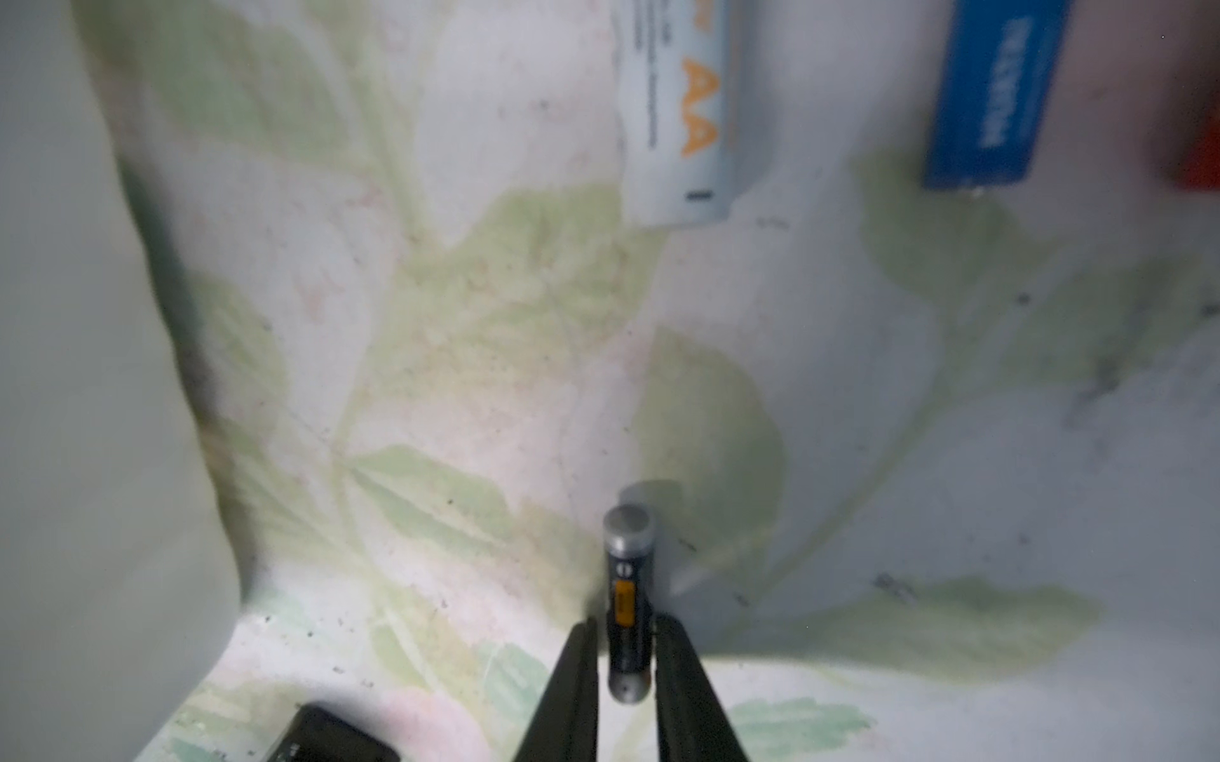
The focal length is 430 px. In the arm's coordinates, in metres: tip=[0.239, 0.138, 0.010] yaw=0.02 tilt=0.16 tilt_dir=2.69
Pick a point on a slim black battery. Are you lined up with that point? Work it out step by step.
Slim black battery: at (630, 594)
Going straight down, the gripper lands at: (616, 636)
Gap right in the picture ≈ 0.003 m
Gap up in the picture ≈ 0.020 m
Picture right, in the arm's axes = (cos(yaw), sin(yaw)) = (cos(0.02), sin(0.02)) = (1.000, 0.020)
Picture up, in the arm's axes = (-sin(yaw), cos(yaw)) = (-0.020, 1.000)
Move = gap right · picture right + gap up · picture up = 0.003 · (1.000, 0.020) + 0.020 · (-0.020, 1.000) = (0.003, 0.020) m
Goal = tip + move = (0.239, 0.138) + (0.003, 0.020) = (0.242, 0.158) m
Length of the move = √(0.003² + 0.020²) = 0.02022 m
Lined up (within 0.02 m)? 0.02022 ≥ 0.02, so no
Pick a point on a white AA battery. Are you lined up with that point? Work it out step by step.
White AA battery: at (677, 132)
Going straight down, the gripper lands at: (616, 636)
Gap right in the picture ≈ 0.008 m
Gap up in the picture ≈ 0.090 m
Picture right, in the arm's axes = (cos(yaw), sin(yaw)) = (cos(0.02), sin(0.02)) = (1.000, 0.020)
Picture up, in the arm's axes = (-sin(yaw), cos(yaw)) = (-0.020, 1.000)
Move = gap right · picture right + gap up · picture up = 0.008 · (1.000, 0.020) + 0.090 · (-0.020, 1.000) = (0.006, 0.090) m
Goal = tip + move = (0.239, 0.138) + (0.006, 0.090) = (0.245, 0.228) m
Length of the move = √(0.006² + 0.090²) = 0.090 m
Lined up (within 0.02 m)? 0.090 ≥ 0.02, so no
